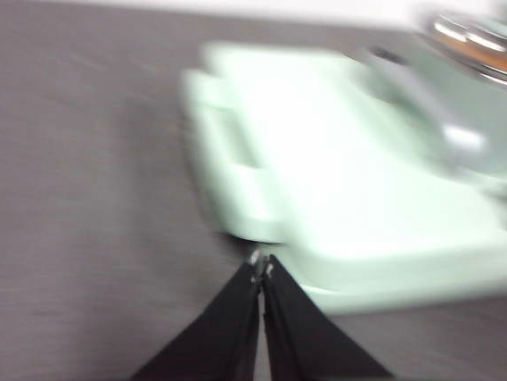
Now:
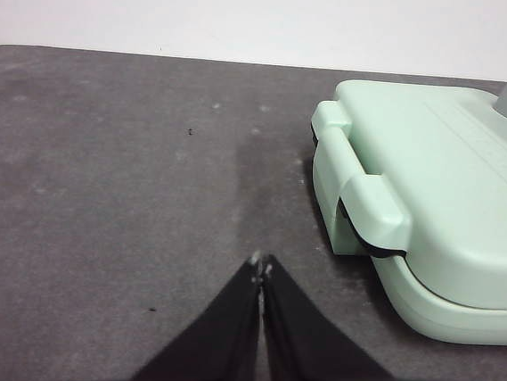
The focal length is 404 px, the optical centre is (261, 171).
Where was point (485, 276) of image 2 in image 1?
[343, 266]
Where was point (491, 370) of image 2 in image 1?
[356, 328]
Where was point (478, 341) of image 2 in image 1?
[342, 311]
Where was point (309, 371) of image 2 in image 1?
on the gripper
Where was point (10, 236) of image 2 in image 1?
out of view
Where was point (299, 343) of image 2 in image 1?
on the gripper
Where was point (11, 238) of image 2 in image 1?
out of view
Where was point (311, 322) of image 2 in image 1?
on the gripper
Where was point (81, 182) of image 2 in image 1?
out of view
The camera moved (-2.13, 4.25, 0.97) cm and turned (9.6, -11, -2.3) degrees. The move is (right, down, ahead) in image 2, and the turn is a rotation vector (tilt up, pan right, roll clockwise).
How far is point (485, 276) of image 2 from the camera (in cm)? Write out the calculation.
In image 1: (343, 266)
Lens distortion: small
Without the rotation = (343, 266) rotated by (-9.6, 11, 2.3) degrees = (430, 355)
Parallax in y = 355 - 276 = 79 px
Pixels from centre = 355 - 171 = 184 px
Depth = (focal length * move down - pixels from centre * move ahead) / parallax = (404 * 4.25 - 184 * 0.97) / 79 = (1717 - 178.48) / 79 = 1538.52 / 79 = 19.5 cm
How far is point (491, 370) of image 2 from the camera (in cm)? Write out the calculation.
In image 1: (356, 328)
Lens distortion: small
Without the rotation = (356, 328) rotated by (-9.6, 11, 2.3) degrees = (447, 433)
Parallax in y = 433 - 370 = 63 px
Pixels from centre = 433 - 171 = 262 px
Depth = (focal length * move down - pixels from centre * move ahead) / parallax = (404 * 4.25 - 262 * 0.97) / 63 = (1717 - 254.14) / 63 = 1462.86 / 63 = 23.2 cm
